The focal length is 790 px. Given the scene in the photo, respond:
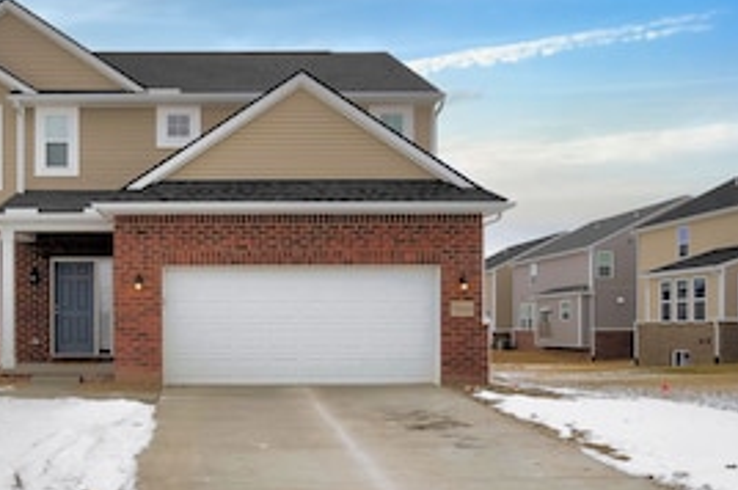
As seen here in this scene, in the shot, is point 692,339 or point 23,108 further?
point 692,339

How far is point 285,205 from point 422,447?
6.43 metres

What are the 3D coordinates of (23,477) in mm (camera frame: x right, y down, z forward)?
(-3071, 2063, 6403)

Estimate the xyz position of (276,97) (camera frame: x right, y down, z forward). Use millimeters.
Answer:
(-1909, -2823, 15717)

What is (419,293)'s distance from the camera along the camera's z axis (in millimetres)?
14881

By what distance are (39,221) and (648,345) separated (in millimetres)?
27009

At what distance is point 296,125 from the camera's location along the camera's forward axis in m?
15.8

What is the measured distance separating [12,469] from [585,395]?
11.0 meters

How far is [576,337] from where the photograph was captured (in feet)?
143

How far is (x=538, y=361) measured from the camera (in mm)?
34473

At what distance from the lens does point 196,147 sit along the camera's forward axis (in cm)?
1517

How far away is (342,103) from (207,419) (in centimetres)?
787

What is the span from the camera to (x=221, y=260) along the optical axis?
1409 centimetres

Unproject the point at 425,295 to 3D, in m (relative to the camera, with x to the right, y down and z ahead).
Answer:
(0.91, 0.98, 14.89)

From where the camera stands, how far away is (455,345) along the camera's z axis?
48.5 ft

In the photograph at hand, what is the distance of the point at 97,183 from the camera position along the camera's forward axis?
59.3 ft

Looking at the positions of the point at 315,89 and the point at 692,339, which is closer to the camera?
the point at 315,89

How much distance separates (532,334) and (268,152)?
35.2 m

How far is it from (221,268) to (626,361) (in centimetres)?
2909

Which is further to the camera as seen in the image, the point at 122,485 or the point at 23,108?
the point at 23,108

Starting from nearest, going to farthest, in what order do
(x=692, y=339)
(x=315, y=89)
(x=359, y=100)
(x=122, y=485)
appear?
(x=122, y=485) < (x=315, y=89) < (x=359, y=100) < (x=692, y=339)

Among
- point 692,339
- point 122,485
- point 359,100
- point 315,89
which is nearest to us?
point 122,485

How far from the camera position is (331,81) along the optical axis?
69.0 ft
